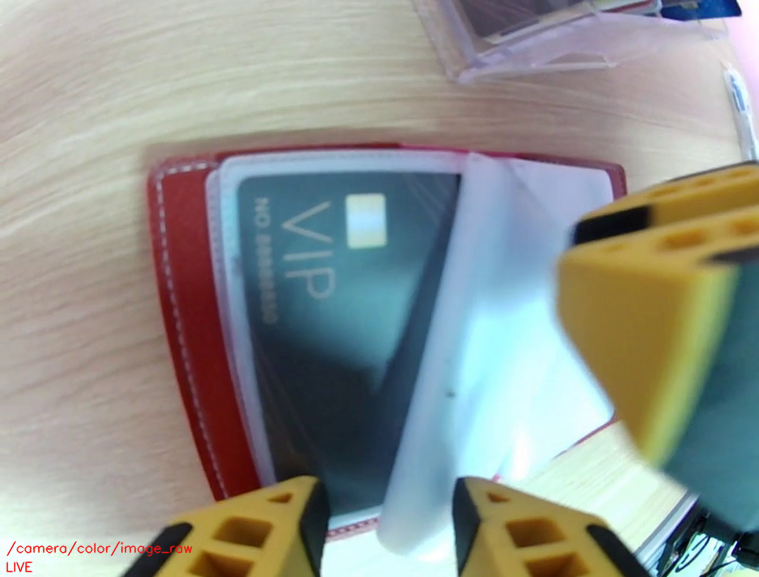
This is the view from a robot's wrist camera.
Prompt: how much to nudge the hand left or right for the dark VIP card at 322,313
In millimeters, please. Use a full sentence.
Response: The arm's lateral step to align the jaws with the dark VIP card at 322,313 is 15mm left.

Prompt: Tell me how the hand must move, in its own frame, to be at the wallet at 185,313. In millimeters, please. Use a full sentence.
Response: Expressed in the hand's own frame, the displacement to the wallet at 185,313 is 43mm left, 47mm up and 7mm forward.

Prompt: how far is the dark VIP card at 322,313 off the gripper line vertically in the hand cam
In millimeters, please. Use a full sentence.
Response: The up/down offset of the dark VIP card at 322,313 from the tool axis, in the gripper's own frame, is 42mm up.

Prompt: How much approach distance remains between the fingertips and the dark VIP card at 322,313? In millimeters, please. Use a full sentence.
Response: For the fingertips to be even with the dark VIP card at 322,313, the arm must advance 15mm.

